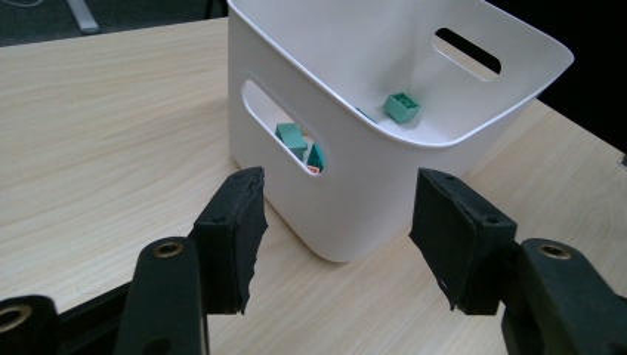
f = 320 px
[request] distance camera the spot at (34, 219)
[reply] roughly 233 millimetres
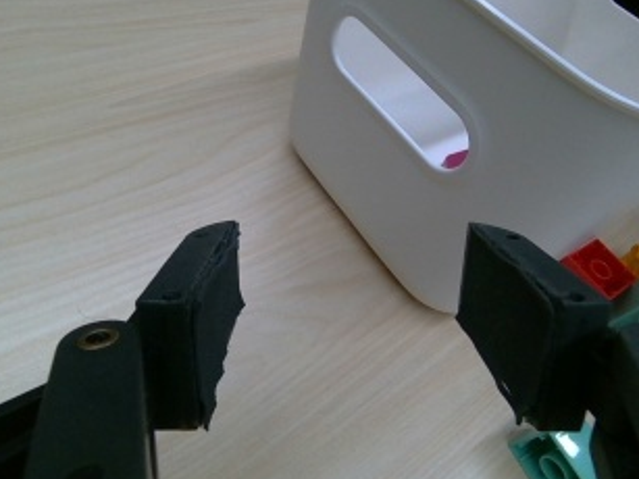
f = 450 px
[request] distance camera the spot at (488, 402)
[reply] roughly 225 millimetres
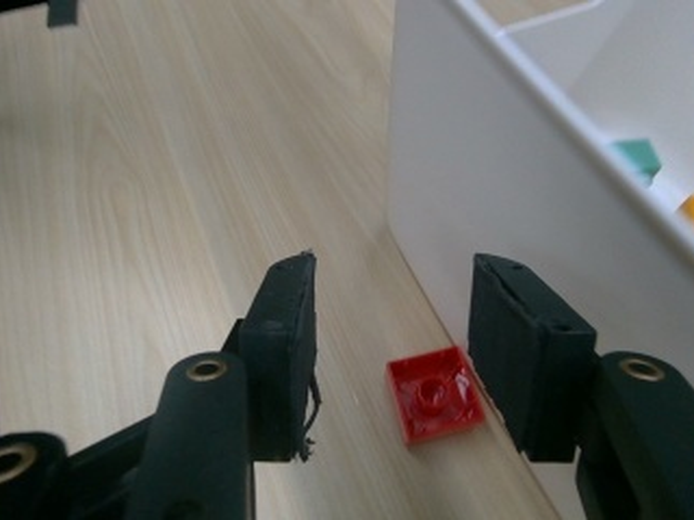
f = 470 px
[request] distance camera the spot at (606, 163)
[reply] roughly 93 millimetres
